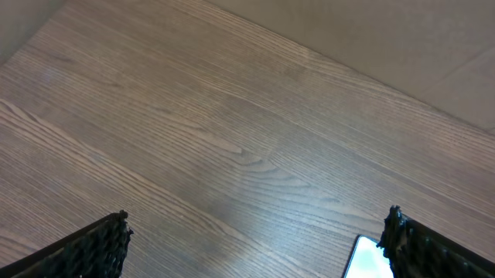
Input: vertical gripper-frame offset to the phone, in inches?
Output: 11.0 inches down
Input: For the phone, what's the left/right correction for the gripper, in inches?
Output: 7.5 inches to the right
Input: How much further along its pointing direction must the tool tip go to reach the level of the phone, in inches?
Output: approximately 7.6 inches
